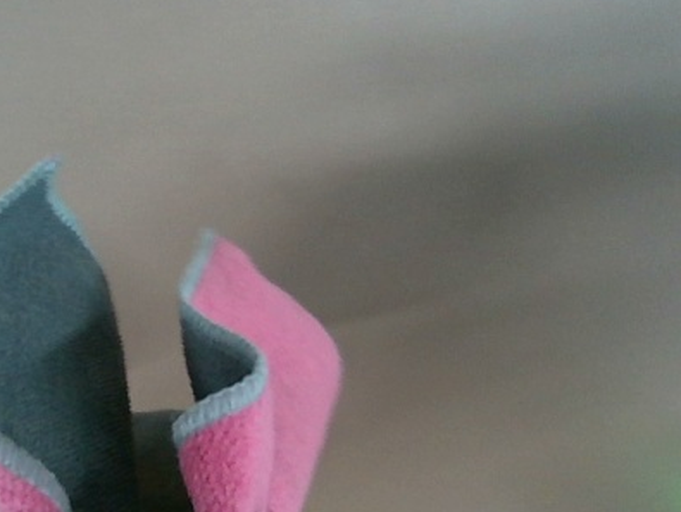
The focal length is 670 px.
The spot at 249,97 — depth? Reply in plain English.
=> Somewhere near 0.439 metres.
For this image, is the camera closer to the spot at 68,397 or not, when compared with the spot at 549,324? Answer yes or no.
=> Yes.
what depth is the spot at 433,311 at
Reply in plain English.
=> 0.528 metres.
Say the depth of the spot at 99,366. Reply in plain English.
=> 0.159 metres from the camera.
distance from camera to the spot at 376,333? Reply in plain English.
=> Depth: 0.519 metres.
What distance is the spot at 528,414 from the camera at? Reply in plain English.
=> Close to 0.586 metres.
